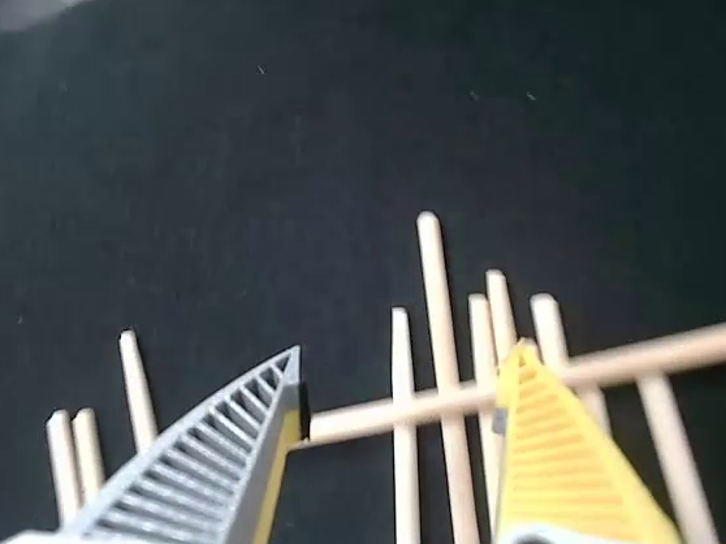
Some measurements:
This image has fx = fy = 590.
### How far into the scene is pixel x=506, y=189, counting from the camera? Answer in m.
About 0.165 m

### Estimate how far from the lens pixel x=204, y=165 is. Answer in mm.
About 206 mm

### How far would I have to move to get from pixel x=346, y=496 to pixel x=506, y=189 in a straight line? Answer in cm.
About 9.3 cm

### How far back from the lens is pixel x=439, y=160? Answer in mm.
About 174 mm

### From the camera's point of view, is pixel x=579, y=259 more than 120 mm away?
Yes

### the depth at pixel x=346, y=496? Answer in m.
About 0.153 m

